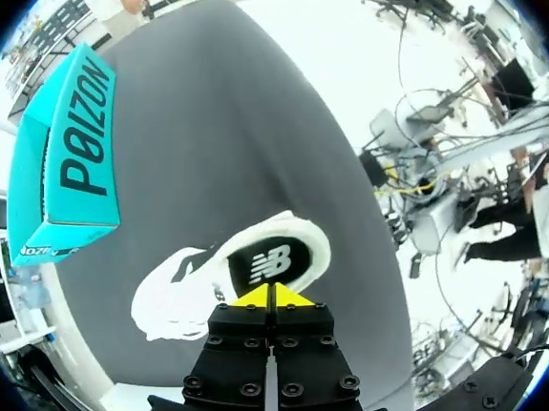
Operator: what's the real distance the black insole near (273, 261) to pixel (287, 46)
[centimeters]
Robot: 163.3
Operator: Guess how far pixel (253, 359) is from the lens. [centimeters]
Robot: 6.0
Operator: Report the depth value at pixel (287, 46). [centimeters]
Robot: 120.3
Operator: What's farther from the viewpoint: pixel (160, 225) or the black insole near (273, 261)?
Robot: pixel (160, 225)
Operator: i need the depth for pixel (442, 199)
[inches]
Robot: 30.8
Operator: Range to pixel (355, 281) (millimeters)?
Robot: 272
